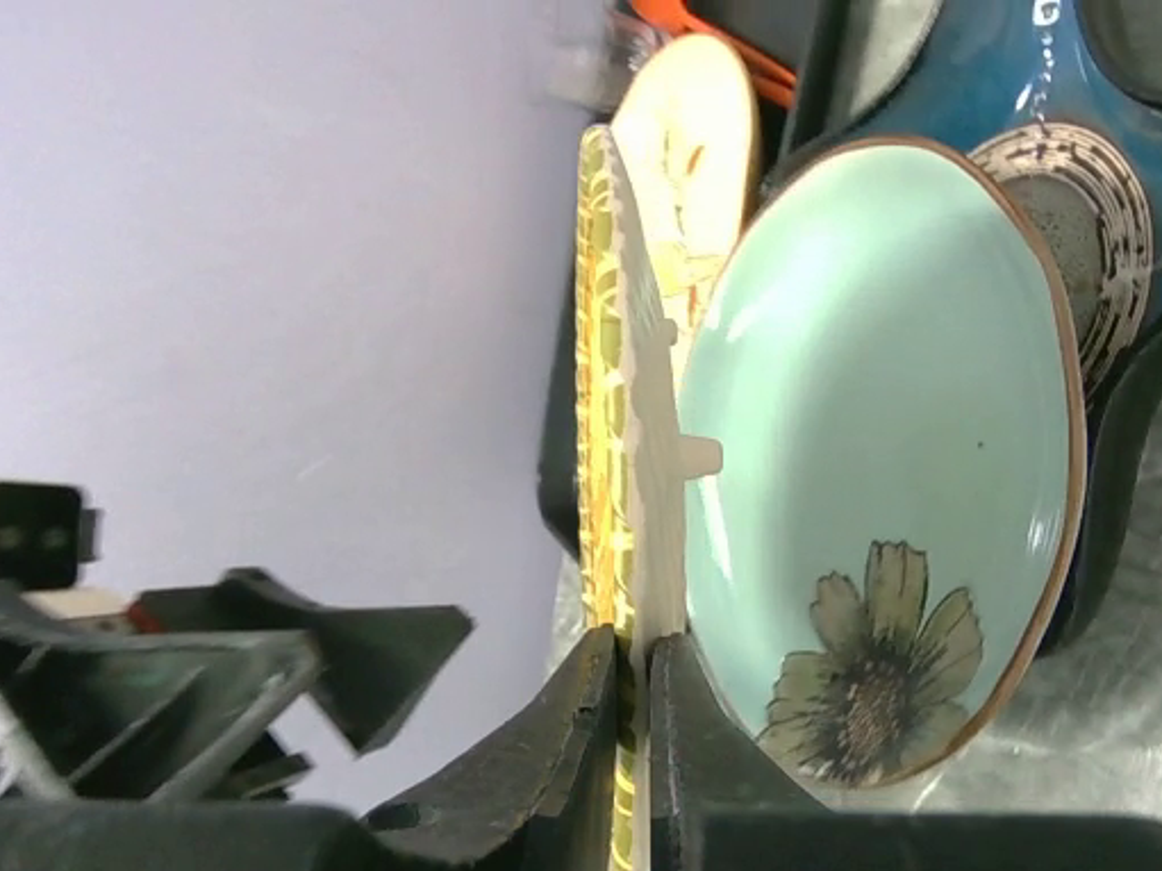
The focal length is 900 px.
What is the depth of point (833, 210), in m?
0.286
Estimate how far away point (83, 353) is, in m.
0.526
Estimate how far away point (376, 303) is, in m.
0.584
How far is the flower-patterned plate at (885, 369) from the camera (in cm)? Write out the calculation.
Physical span ≈ 18.4 cm
Edges: (871, 142), (896, 778)
Span in pixels = √((896 - 871)² + (778 - 142)²) = 636 px
Distance from the camera = focal length · physical span / span in pixels = 900 · 18.4 / 636 = 26.0 cm
